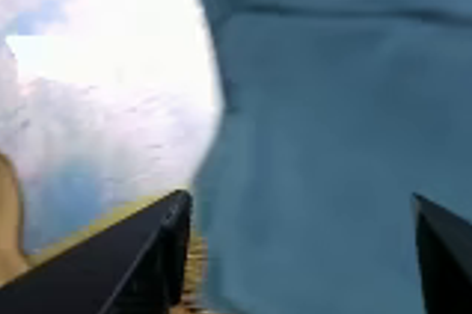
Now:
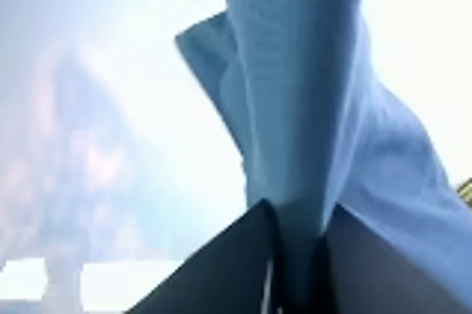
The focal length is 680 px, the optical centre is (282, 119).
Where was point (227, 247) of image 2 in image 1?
on the gripper
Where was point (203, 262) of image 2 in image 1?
on the gripper
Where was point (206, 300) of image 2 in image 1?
on the gripper
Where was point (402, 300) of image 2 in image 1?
on the gripper
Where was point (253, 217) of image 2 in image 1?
on the gripper
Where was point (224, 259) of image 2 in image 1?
on the gripper
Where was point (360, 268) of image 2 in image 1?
on the gripper
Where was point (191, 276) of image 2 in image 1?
on the gripper
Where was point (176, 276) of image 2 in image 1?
on the gripper
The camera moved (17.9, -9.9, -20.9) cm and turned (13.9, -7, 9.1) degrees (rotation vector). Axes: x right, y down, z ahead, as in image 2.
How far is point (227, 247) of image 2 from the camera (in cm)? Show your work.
Same point in image 1: it moves with the camera, so can't triangulate
Depth by eye: about 12.9 cm
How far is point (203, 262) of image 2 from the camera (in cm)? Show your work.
Same point in image 1: it moves with the camera, so can't triangulate
Depth by eye: about 12.1 cm
